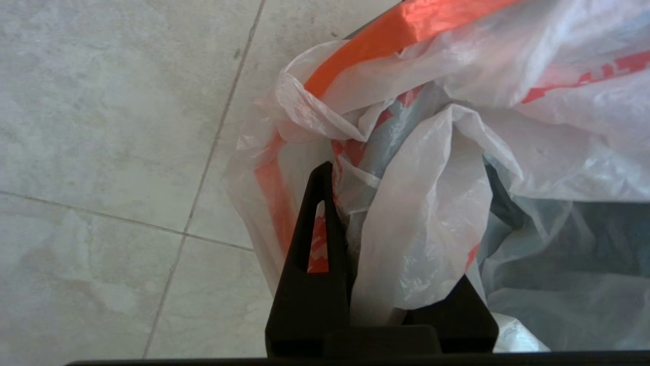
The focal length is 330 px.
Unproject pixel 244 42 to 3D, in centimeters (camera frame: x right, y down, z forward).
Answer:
(-8.0, -14.5, 33.2)

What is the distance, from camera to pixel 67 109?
303mm

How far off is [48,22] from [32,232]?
19.5 cm

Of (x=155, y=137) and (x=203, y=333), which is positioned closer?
(x=155, y=137)

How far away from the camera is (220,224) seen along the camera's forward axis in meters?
0.368

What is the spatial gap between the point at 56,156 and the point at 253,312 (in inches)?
10.62

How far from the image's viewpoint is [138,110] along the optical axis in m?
0.319

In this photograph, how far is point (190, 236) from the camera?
363 mm

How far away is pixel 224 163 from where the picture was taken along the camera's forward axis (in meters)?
0.353

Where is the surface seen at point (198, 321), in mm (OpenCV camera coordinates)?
(-150, 161, 394)

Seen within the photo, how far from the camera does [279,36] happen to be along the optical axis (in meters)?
0.340

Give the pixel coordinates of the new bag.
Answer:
[421,223]

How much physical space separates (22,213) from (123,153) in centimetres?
10.9

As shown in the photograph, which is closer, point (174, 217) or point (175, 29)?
point (175, 29)

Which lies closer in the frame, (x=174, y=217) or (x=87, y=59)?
(x=87, y=59)

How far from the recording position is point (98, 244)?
0.339 meters

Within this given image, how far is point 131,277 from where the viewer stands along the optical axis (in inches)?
14.08

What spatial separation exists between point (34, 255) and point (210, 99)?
23.4 cm
